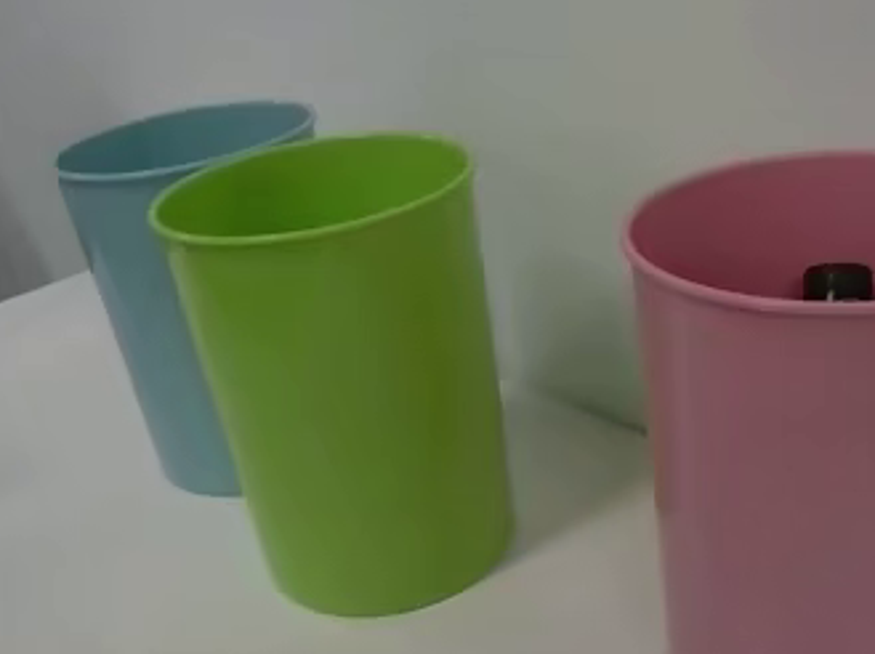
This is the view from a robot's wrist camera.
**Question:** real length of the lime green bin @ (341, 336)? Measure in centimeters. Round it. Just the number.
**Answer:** 27

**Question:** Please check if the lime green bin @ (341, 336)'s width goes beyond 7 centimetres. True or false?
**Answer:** true

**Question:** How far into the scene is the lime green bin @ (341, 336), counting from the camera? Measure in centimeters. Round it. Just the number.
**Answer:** 49

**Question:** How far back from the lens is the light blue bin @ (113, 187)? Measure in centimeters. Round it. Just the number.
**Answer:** 59

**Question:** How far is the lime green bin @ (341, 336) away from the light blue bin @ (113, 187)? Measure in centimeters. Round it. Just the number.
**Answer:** 20

